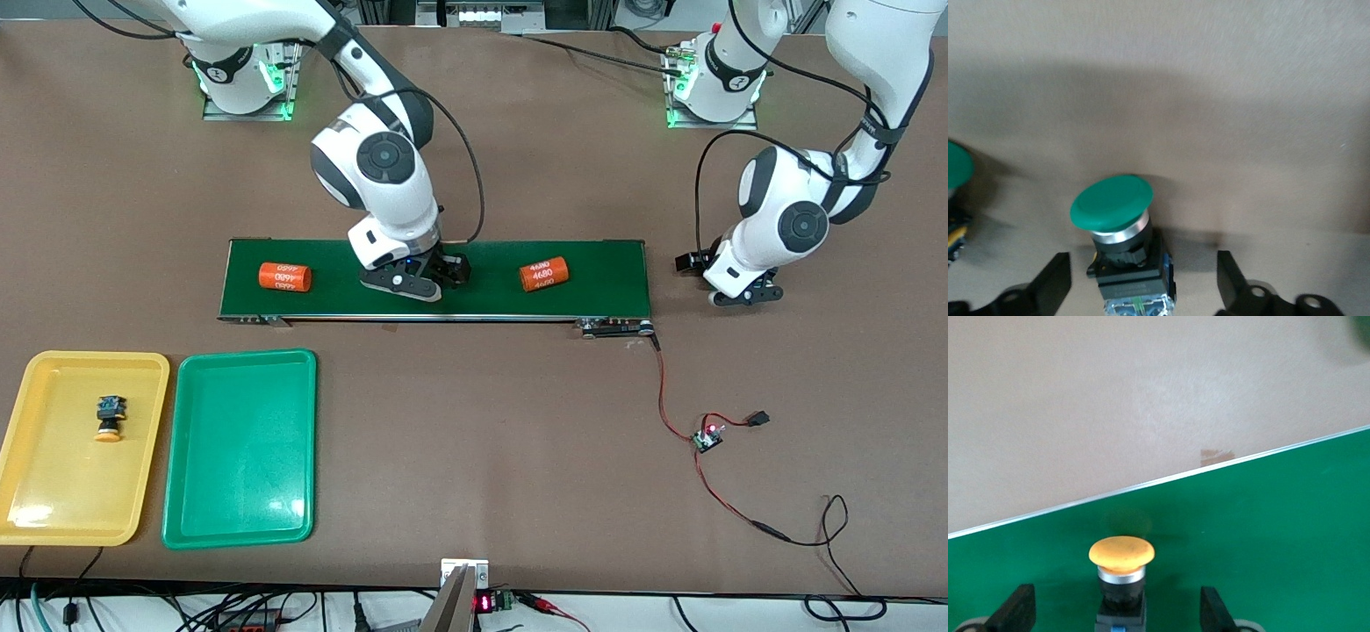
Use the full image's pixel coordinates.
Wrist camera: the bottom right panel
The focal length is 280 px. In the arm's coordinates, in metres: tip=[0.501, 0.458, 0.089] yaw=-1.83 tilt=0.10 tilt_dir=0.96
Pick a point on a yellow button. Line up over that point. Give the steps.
Yellow button: at (1122, 556)
Going straight down, the gripper lands at: (1119, 593)
Error right in the image ≈ 0.002 m
Error up in the image ≈ 0.022 m
Image right, in the arm's axes = (cos(yaw), sin(yaw)) = (cos(-1.83), sin(-1.83)) = (-0.256, -0.967)
Image up, in the arm's axes = (-sin(yaw), cos(yaw)) = (0.967, -0.256)
Move = error right · image right + error up · image up = 0.002 · (-0.256, -0.967) + 0.022 · (0.967, -0.256) = (0.021, -0.008) m
Goal = tip + move = (0.501, 0.458) + (0.021, -0.008) = (0.522, 0.450) m
Length of the move = √(0.021² + (-0.008)²) = 0.022 m
Lined up to begin with (within 0.02 m)? 0.022 ≥ 0.02, so no
